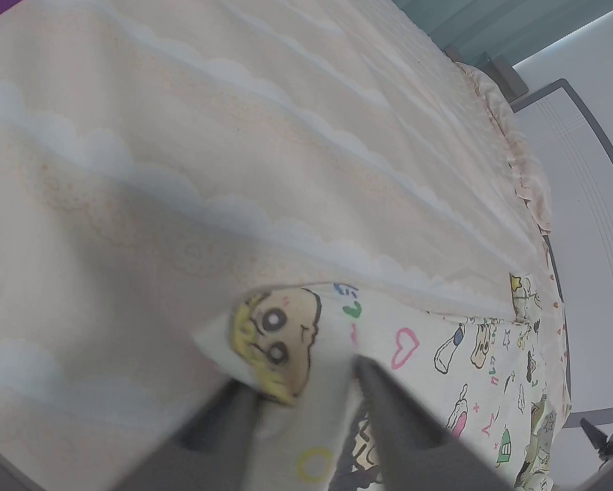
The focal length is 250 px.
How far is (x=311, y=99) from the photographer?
0.467 feet

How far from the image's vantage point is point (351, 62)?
0.636 ft

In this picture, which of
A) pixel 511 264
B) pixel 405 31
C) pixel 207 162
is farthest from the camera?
pixel 405 31

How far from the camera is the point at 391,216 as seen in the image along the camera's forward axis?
15.2 cm

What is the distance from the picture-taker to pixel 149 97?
8.4cm

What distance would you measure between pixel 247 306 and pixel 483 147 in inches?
23.66

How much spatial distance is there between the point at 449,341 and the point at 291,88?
0.193m

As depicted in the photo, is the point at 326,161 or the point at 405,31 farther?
the point at 405,31

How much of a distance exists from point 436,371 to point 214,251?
0.144 m

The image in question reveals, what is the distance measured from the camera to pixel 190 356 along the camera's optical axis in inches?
2.80

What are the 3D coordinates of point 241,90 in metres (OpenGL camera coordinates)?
(-0.034, 0.079, -0.112)

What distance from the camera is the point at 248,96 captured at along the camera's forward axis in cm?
11.4

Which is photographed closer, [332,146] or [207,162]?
[207,162]

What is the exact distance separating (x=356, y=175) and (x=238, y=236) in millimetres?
85

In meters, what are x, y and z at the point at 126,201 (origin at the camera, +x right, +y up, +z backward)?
(-0.061, 0.014, -0.072)

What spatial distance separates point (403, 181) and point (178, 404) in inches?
7.29

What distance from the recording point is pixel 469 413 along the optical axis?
0.149m

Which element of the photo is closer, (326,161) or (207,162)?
(207,162)

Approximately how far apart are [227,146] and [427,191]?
0.167 m

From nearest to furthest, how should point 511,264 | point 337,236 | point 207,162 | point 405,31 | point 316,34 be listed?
1. point 207,162
2. point 337,236
3. point 316,34
4. point 511,264
5. point 405,31

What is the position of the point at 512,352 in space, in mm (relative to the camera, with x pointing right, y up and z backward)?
(239, -128, -226)

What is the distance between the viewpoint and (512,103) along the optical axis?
0.938 metres

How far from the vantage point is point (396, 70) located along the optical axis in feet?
0.861
